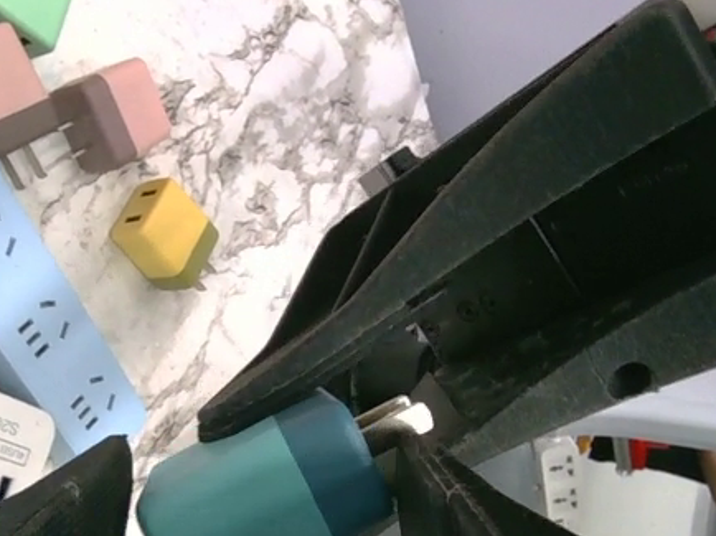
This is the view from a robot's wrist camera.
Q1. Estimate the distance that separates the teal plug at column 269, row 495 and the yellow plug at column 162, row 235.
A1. 24.9 cm

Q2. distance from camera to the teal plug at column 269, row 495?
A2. 13.2 cm

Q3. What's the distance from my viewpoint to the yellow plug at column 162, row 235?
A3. 35.6 cm

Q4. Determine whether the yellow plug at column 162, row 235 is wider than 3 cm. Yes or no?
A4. yes

